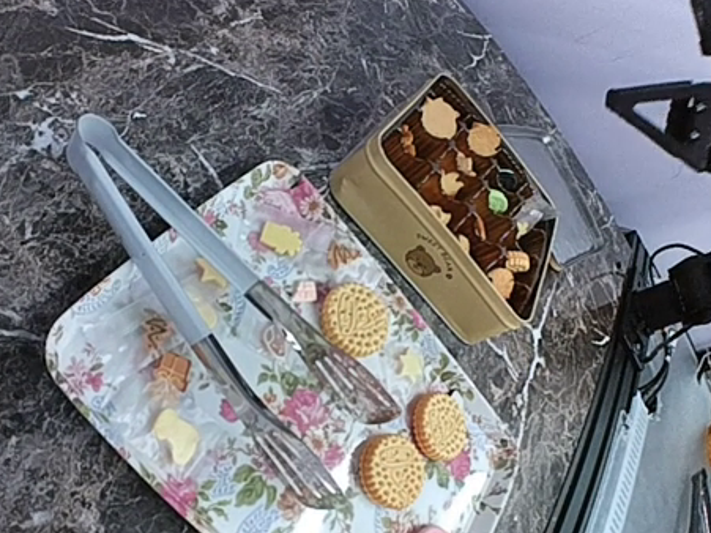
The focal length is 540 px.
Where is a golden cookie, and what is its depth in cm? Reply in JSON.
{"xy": [353, 313], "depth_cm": 34.0}
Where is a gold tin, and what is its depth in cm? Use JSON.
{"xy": [379, 182], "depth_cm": 36.1}
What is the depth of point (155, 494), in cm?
25.2
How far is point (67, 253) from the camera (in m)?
0.260
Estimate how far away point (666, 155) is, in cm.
71.9
